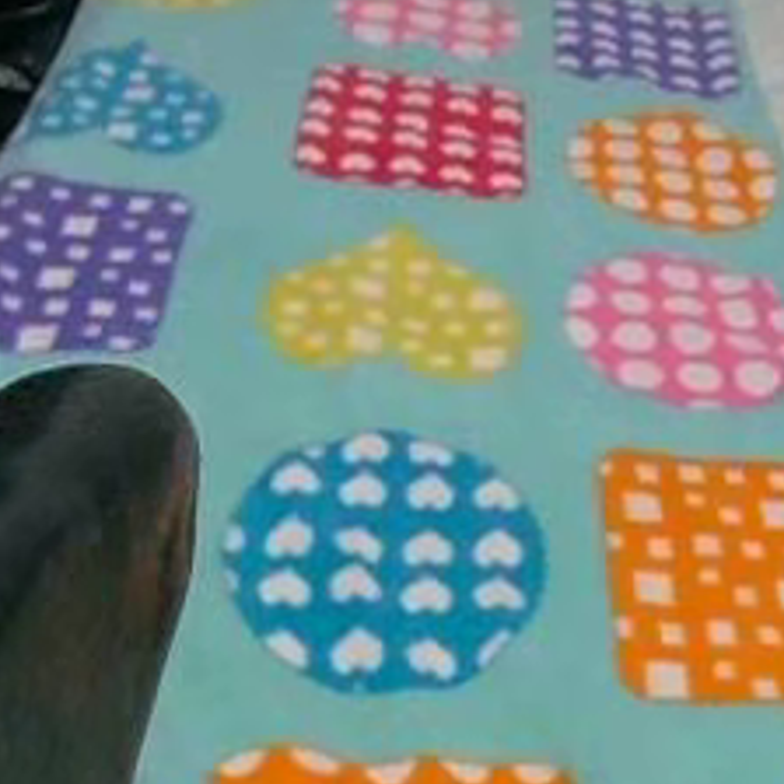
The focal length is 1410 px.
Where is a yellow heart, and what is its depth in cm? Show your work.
Position in the image: (390, 299)
Opposite edges: (276, 287), (519, 312)
Apparent size = sqrt((519 - 276)**2 + (312 - 287)**2) = 244 px
Actual size ~ 12.0 cm
Depth = focal length * actual size / apparent size = 1410 * 12.0 / 244 = 69.3 cm
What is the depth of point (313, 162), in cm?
77.8
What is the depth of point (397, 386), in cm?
64.6
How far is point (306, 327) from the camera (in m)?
0.667
